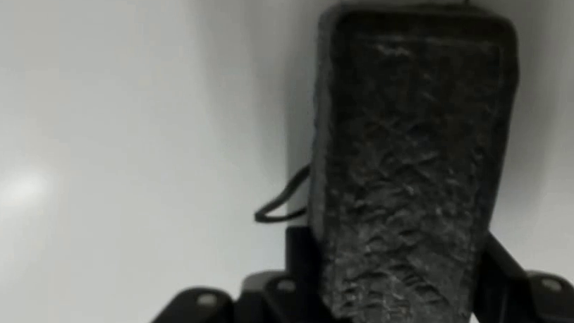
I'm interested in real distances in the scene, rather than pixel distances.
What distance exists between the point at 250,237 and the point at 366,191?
0.197ft

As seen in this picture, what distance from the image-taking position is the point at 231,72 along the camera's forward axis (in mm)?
163

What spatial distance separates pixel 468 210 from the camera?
13.6 cm

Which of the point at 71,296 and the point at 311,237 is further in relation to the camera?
the point at 71,296

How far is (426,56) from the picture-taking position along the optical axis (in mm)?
129

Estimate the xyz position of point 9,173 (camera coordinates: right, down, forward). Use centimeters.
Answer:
(-9.3, 0.4, 17.4)

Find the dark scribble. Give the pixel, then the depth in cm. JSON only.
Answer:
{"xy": [280, 209], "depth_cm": 17.9}

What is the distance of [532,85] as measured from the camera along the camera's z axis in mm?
160

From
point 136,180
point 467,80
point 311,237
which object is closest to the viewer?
point 467,80

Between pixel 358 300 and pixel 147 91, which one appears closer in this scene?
pixel 358 300

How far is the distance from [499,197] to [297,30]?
86mm

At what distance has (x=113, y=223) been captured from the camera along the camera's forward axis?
0.181 meters

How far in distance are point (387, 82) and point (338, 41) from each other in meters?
0.016

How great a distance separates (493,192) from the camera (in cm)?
13.7

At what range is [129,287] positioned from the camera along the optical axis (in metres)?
0.190

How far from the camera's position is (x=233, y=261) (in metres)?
0.187

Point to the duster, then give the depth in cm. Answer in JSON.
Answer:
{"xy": [412, 148], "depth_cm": 13.4}

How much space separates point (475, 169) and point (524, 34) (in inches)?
1.95

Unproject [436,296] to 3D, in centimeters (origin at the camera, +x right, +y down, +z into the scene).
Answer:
(4.2, 3.8, 14.2)
